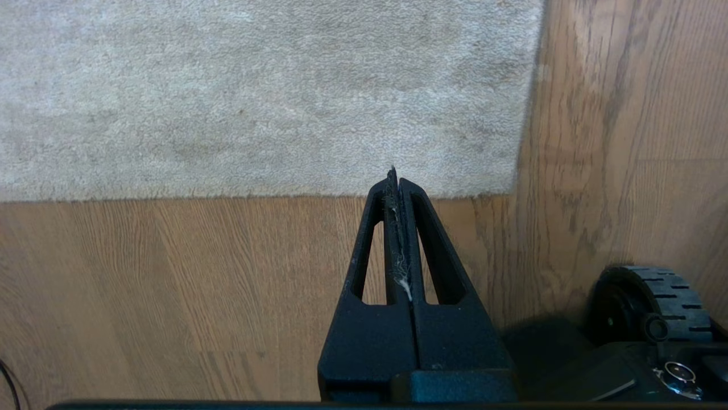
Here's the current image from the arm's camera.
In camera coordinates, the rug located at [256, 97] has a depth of 43 cm.
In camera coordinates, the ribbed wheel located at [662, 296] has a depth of 42 cm.
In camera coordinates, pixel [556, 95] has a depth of 43 cm.
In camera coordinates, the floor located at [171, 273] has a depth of 56 cm.
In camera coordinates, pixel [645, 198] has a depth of 48 cm.
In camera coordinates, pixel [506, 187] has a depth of 46 cm.
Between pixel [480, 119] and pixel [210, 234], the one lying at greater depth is pixel [210, 234].
